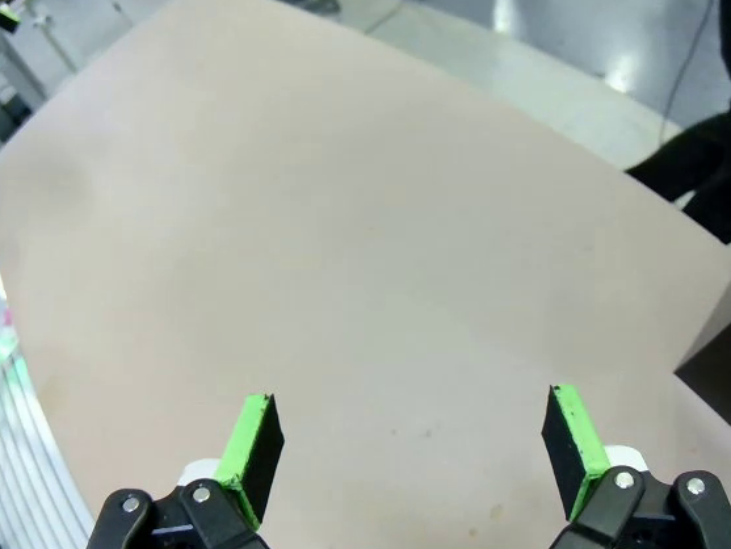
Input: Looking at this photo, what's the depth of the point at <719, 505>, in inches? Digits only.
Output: 2.7
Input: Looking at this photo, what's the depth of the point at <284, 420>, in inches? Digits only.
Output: 14.9
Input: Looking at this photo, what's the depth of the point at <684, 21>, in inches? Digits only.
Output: 66.6
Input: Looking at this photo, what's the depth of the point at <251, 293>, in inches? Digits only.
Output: 17.4
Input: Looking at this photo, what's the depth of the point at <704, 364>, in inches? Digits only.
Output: 10.9
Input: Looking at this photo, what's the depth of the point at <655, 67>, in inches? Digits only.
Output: 62.3
